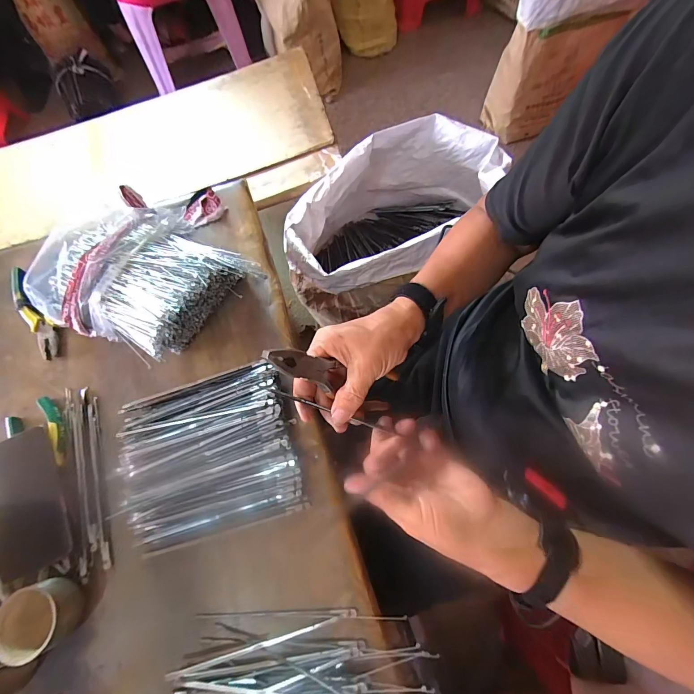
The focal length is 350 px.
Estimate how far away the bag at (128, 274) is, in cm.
45.6
